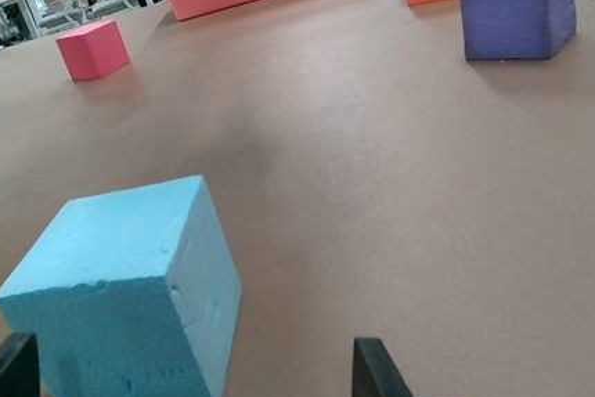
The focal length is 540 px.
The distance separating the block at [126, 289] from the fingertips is 29mm.
